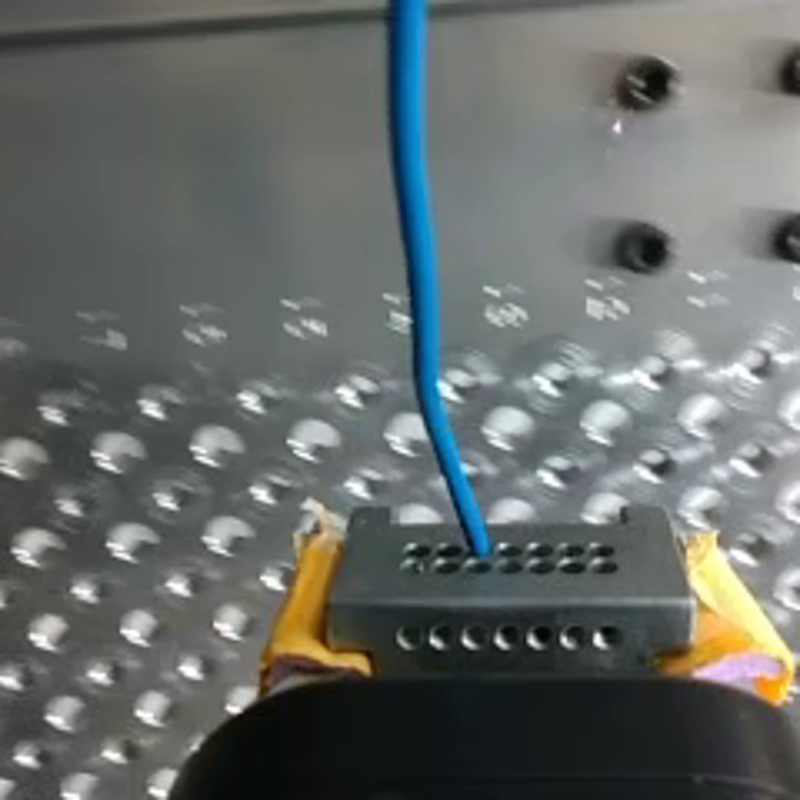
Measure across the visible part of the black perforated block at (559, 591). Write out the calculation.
Physical size ≈ 4.2 cm
Edges: (331, 591), (691, 591)
Size in the image = 691 - 331 = 360 px
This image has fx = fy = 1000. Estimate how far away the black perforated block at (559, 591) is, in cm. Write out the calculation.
Depth = focal length · physical size / size in the image = 1000 · 4.2 / 360 = 11.7 cm
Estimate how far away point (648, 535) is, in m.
0.128
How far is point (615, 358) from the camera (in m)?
0.201
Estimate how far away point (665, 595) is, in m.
0.116
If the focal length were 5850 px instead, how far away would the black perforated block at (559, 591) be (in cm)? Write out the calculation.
Depth = focal length · physical size / size in the image = 5850 · 4.2 / 360 = 68.2 cm
